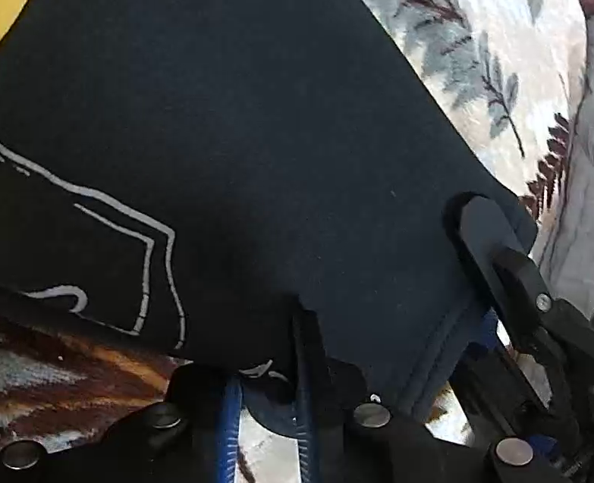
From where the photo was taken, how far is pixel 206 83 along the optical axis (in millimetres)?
98

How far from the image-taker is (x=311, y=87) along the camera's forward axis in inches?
4.58

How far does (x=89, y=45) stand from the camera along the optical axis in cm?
8.0

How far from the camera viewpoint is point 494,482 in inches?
2.62

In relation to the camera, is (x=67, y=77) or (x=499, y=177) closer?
(x=67, y=77)

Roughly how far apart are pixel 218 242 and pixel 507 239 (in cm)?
9.8

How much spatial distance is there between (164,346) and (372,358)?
0.067 m

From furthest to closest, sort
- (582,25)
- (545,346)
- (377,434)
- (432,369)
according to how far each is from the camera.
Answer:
(582,25)
(432,369)
(545,346)
(377,434)

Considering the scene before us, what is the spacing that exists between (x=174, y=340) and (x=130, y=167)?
45mm

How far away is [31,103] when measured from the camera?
76mm

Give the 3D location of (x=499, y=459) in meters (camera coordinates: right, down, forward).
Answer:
(0.035, 0.038, 0.069)

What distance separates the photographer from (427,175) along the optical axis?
0.489 ft

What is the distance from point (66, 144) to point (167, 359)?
63mm

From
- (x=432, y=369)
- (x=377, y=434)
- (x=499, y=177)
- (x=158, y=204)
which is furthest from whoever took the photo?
(x=499, y=177)

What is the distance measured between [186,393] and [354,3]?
0.360 feet

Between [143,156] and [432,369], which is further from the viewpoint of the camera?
[432,369]

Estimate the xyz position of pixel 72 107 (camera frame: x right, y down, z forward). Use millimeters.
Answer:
(-44, -26, 82)

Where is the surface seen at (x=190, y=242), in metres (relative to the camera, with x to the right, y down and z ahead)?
(-0.025, 0.000, 0.106)

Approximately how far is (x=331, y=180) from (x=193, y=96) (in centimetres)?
4.7

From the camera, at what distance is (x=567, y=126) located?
1.164ft

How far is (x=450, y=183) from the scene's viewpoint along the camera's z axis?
157 mm

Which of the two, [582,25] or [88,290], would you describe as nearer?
[88,290]

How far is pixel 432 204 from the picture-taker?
0.154 m
